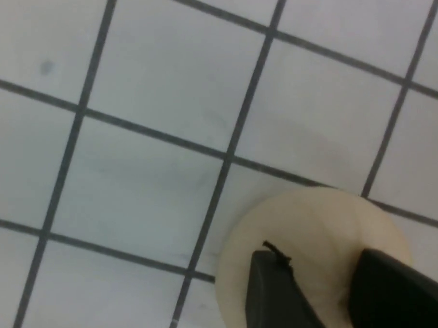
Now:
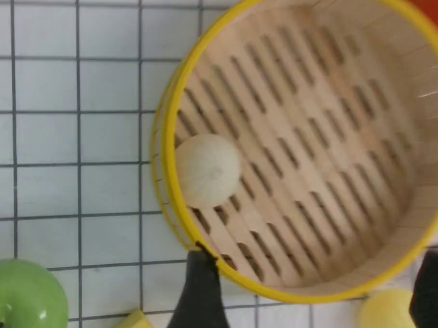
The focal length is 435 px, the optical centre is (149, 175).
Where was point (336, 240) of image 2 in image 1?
out of view
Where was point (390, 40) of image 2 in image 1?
out of view
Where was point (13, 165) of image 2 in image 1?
[189, 263]
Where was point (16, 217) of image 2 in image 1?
out of view
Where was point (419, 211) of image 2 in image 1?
out of view
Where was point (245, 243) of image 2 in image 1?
out of view
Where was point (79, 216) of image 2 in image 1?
out of view
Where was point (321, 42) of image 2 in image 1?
out of view
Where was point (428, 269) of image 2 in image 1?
on the gripper
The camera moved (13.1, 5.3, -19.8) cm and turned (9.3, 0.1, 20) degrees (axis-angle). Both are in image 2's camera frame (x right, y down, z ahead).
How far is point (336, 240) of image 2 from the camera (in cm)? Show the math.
Same point in image 1: out of view, so can't triangulate
Depth ≈ 33.5 cm
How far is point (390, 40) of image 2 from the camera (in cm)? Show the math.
Same point in image 1: out of view, so can't triangulate
Depth ≈ 31.6 cm
